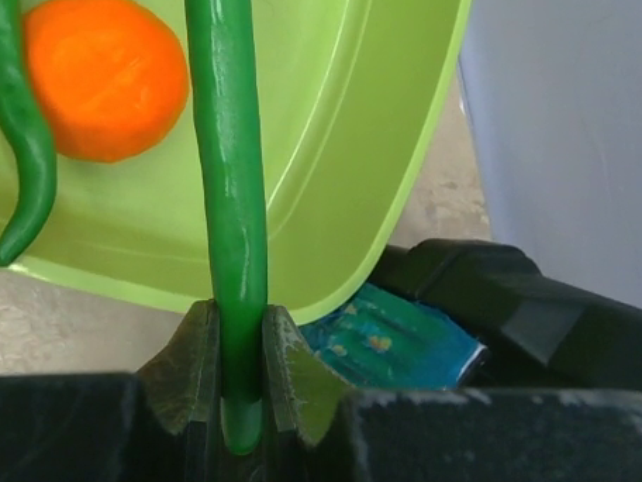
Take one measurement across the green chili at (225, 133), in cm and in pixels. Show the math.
Actual size: about 1.3 cm
Edge pixels: (198, 135), (260, 131)
Size in the image = sqrt((260 - 198)^2 + (135 - 131)^2) = 62 px
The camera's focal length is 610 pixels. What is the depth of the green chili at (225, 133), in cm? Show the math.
Distance = focal length * actual size / size in the image = 610 * 1.3 / 62 = 12.8 cm
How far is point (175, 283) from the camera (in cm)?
27.5
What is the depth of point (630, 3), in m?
0.344
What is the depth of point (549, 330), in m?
0.255
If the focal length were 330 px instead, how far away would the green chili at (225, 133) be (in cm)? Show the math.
Distance = focal length * actual size / size in the image = 330 * 1.3 / 62 = 6.9 cm
